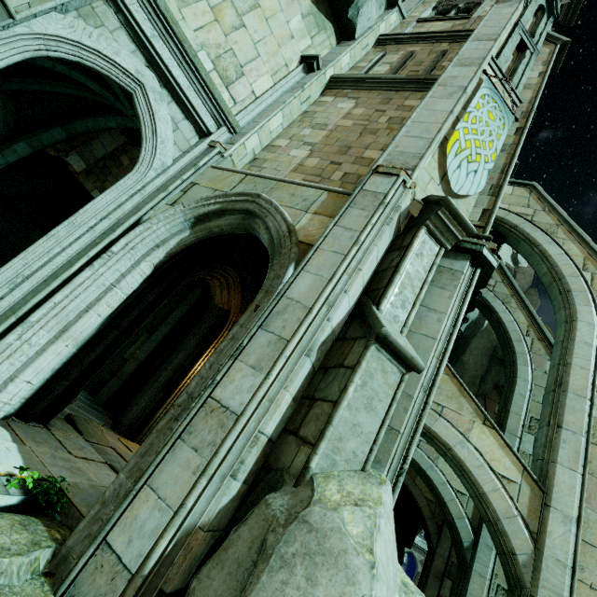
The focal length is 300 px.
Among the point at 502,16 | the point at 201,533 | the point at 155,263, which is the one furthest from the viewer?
the point at 502,16

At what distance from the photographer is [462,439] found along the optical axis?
7.31 m

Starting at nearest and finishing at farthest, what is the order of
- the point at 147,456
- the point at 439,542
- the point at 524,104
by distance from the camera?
the point at 147,456, the point at 524,104, the point at 439,542

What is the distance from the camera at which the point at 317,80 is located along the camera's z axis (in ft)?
28.4

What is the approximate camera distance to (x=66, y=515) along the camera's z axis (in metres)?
3.46

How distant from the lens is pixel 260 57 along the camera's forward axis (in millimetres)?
7852

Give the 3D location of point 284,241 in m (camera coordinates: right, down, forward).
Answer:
(-0.21, -0.90, 4.66)

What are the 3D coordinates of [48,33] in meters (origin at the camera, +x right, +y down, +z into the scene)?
(-4.14, -4.39, 4.94)

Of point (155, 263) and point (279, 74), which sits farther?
point (279, 74)

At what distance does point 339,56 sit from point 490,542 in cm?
1559

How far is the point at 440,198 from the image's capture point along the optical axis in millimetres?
4699

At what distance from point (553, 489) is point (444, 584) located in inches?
415

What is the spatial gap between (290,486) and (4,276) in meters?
5.61

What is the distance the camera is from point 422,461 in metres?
10.8

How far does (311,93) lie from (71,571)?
1047 cm

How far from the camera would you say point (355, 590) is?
198cm

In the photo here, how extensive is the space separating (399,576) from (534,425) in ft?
37.1

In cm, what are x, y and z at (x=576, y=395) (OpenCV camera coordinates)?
(686, 238, 736)

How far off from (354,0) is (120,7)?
7171 mm

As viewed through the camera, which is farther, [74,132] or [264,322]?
[74,132]

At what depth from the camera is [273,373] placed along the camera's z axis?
3.25m

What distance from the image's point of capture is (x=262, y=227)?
5.29m

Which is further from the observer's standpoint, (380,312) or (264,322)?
(380,312)
